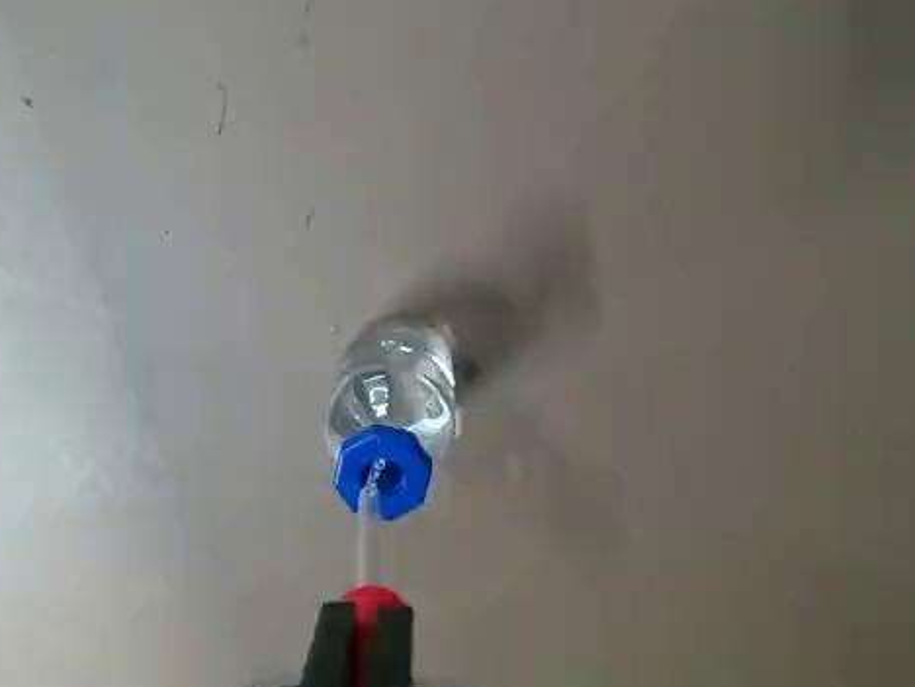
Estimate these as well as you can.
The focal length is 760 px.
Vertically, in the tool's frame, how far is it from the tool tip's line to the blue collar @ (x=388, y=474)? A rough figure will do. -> Around 4 millimetres up, I think.
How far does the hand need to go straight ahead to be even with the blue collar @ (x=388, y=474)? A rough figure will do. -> Around 125 millimetres to go.
